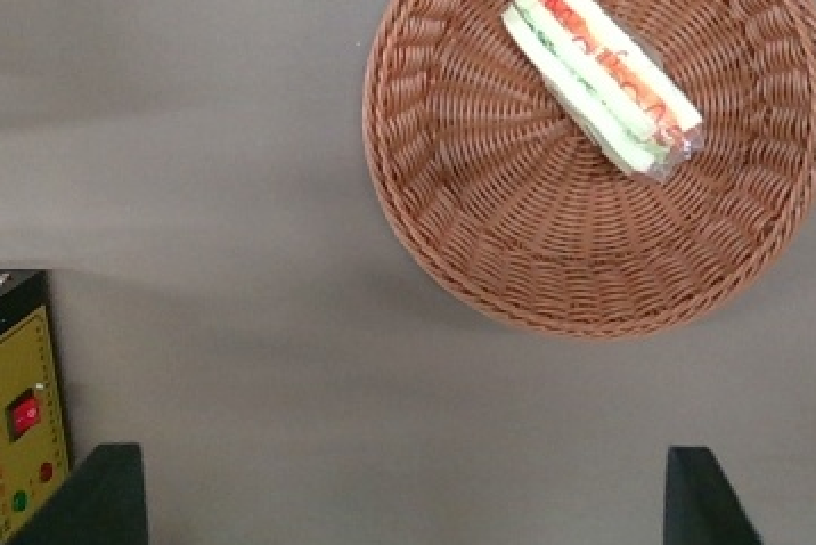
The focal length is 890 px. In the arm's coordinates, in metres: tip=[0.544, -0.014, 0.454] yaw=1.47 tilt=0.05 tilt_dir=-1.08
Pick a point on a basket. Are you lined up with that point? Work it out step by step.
Basket: at (452, 167)
Spot straight below the gripper: (485, 125)
Error right in the picture ≈ -0.023 m
Error up in the picture ≈ -0.028 m
Picture right, in the arm's axes = (cos(yaw), sin(yaw)) = (cos(1.47), sin(1.47)) = (0.101, 0.995)
Picture up, in the arm's axes = (-sin(yaw), cos(yaw)) = (-0.995, 0.101)
Move = error right × picture right + error up × picture up = -0.023 × (0.101, 0.995) + (-0.028) × (-0.995, 0.101) = (0.026, -0.026) m
New position = tip + move = (0.544, -0.014) + (0.026, -0.026) = (0.570, -0.040) m
Length of the move = √(0.026² + (-0.026)²) = 0.037 m
Lined up (within 0.02 m)? 0.037 ≥ 0.02, so no
